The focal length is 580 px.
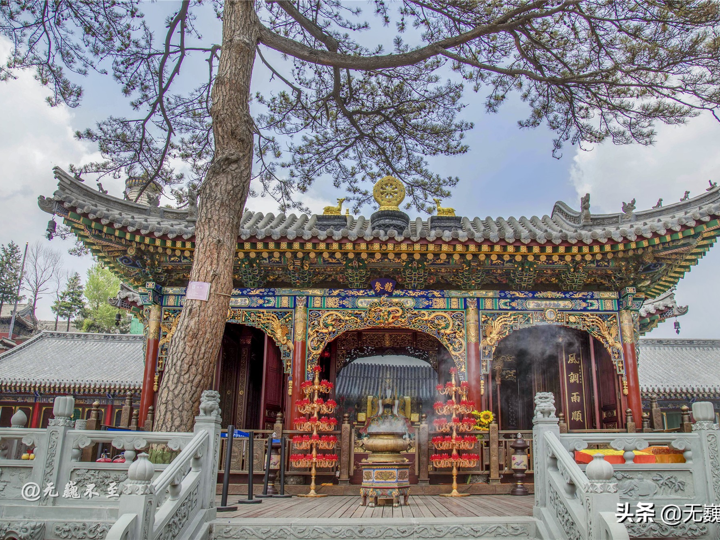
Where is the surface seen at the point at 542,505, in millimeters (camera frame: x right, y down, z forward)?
(1433, 1850, 4514)

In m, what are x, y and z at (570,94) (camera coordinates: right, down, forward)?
(2.71, -2.26, 7.41)

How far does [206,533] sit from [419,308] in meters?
4.63

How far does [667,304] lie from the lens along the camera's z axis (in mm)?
10912

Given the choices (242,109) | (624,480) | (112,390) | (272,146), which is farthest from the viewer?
(112,390)

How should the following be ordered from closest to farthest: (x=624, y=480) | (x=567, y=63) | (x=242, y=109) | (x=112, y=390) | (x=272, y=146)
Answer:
(x=624, y=480), (x=242, y=109), (x=567, y=63), (x=272, y=146), (x=112, y=390)

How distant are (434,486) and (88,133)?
6.32m

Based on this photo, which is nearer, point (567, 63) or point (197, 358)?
point (197, 358)

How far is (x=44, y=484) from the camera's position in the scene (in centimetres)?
460

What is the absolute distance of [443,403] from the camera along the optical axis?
7817 mm

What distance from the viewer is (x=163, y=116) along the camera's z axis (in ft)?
26.7

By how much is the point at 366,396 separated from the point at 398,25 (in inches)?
280

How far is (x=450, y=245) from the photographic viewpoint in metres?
7.42

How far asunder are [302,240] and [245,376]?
3207mm

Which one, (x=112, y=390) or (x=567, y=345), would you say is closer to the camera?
(x=567, y=345)

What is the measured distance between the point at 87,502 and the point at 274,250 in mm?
3940

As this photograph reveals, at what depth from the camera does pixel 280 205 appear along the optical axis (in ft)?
29.6

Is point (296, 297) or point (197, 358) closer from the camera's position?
point (197, 358)

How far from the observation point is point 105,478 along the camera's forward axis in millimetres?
4605

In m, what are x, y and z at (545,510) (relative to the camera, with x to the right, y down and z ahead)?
(1.43, 1.85, 4.44)

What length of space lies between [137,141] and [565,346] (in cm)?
708

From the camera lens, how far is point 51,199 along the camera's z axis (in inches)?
279

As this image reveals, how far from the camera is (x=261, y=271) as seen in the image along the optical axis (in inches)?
325
